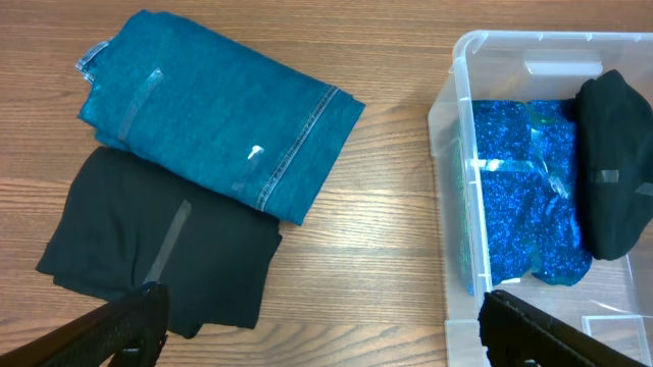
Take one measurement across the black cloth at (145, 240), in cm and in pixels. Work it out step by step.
Real size ≈ 23.9 cm
Edges: (64, 206), (262, 290)
Size in the image = √((262 - 64)² + (290 - 206)²) = 215 px
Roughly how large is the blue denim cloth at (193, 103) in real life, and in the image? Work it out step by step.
Real size ≈ 31.0 cm
Edges: (86, 54), (330, 166)
Size in the image = √((330 - 86)² + (166 - 54)²) = 268 px
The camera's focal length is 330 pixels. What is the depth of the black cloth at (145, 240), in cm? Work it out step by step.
Depth = focal length × real size / size in the image = 330 × 23.9 / 215 = 36.7 cm
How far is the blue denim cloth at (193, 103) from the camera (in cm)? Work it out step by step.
Depth = focal length × real size / size in the image = 330 × 31.0 / 268 = 38.2 cm
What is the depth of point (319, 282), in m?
0.401
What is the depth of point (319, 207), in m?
0.419
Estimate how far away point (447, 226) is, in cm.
40.9
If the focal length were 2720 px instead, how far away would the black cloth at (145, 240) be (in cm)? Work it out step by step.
Depth = focal length × real size / size in the image = 2720 × 23.9 / 215 = 302.4 cm
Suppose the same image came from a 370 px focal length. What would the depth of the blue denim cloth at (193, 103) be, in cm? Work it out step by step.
Depth = focal length × real size / size in the image = 370 × 31.0 / 268 = 42.8 cm
